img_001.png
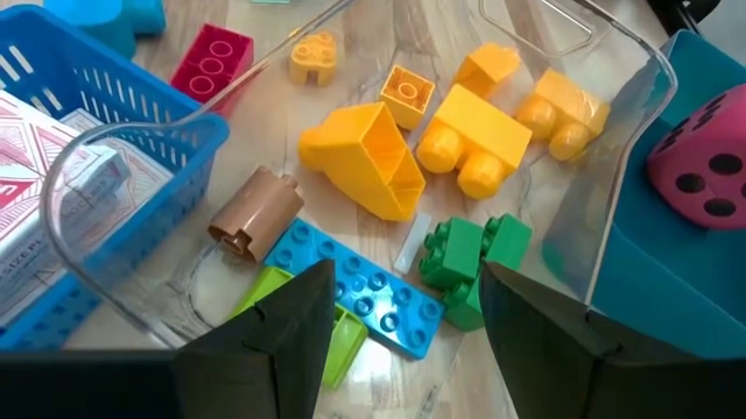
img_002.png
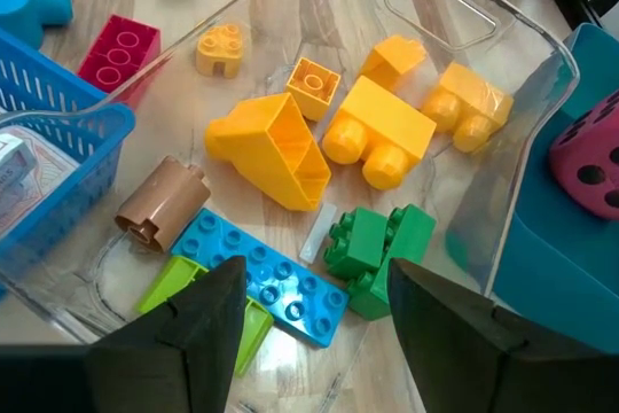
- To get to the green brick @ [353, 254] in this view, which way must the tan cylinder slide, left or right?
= right
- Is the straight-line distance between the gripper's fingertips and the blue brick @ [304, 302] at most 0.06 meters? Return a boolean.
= false
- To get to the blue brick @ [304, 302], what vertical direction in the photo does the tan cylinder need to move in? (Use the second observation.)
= down
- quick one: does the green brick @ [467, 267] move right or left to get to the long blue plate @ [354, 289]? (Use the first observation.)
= left
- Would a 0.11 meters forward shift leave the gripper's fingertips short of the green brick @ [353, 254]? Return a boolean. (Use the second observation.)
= false
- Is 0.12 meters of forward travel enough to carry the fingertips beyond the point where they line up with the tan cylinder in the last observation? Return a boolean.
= true
